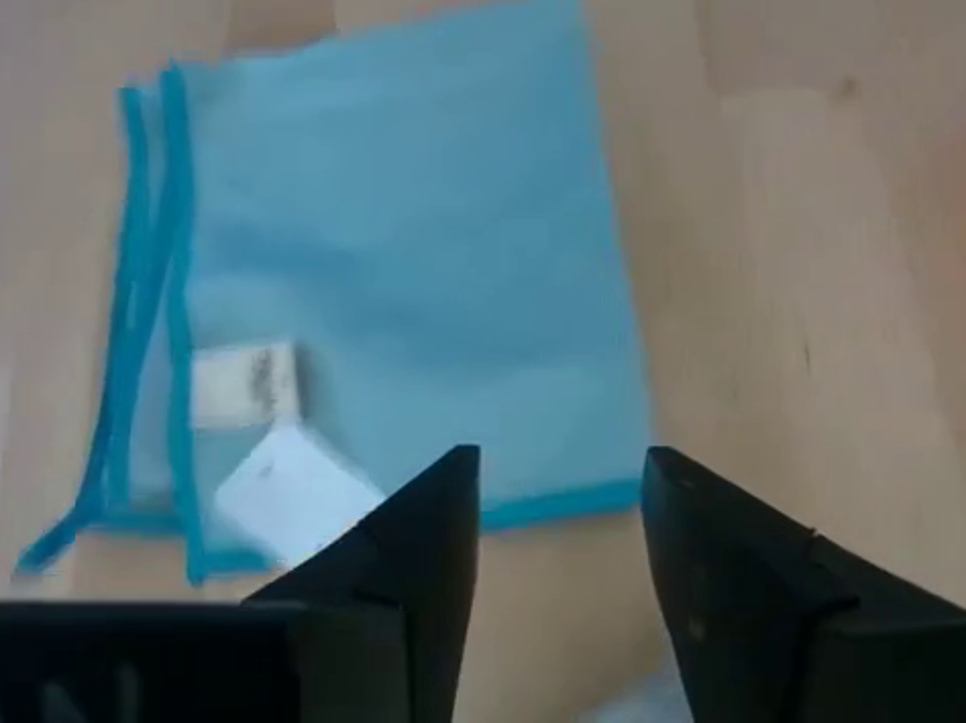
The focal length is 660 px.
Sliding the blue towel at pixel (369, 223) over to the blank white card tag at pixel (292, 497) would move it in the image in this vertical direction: down.
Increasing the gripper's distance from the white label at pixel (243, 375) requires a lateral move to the right.
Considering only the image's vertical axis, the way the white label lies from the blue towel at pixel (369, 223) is down.
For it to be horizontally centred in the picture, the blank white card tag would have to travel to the right.
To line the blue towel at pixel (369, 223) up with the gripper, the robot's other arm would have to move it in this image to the right.
